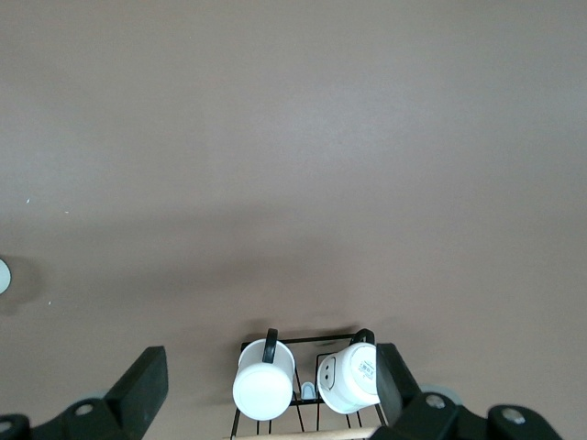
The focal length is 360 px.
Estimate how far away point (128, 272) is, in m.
0.630
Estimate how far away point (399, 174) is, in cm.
61.3
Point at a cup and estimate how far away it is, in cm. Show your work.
Location: (263, 380)
Endpoints: (237, 372), (292, 377)
Size in the image = √((292 − 237)² + (377 − 372)²) = 55 px
True size ≈ 8.0 cm
Depth = focal length × true size / size in the image = 360 × 8.0 / 55 = 52.4 cm
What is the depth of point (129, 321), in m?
0.645
